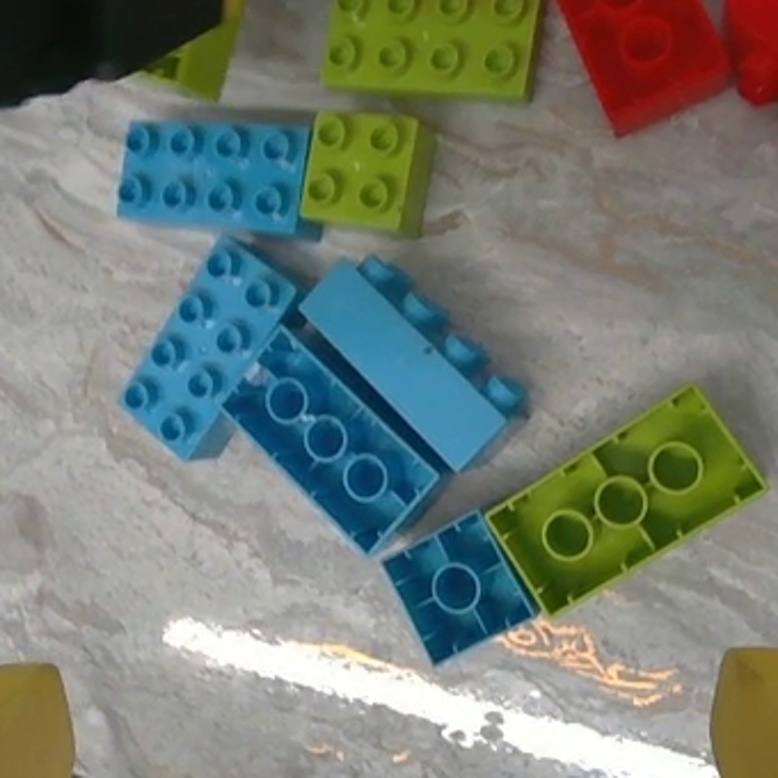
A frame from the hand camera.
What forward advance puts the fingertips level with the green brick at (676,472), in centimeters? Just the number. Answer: 12.4
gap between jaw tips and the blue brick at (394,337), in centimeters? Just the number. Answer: 14.9
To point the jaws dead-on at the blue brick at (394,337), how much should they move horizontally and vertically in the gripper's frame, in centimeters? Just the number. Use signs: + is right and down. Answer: (0.3, 2.3)
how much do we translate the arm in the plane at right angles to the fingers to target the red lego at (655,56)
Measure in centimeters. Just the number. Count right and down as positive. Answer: (7.1, -4.5)
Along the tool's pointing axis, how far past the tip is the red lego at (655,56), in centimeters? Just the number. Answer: 17.3
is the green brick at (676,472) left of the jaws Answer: no
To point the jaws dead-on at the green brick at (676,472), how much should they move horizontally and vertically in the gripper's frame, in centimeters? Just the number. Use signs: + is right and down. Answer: (7.5, 5.1)
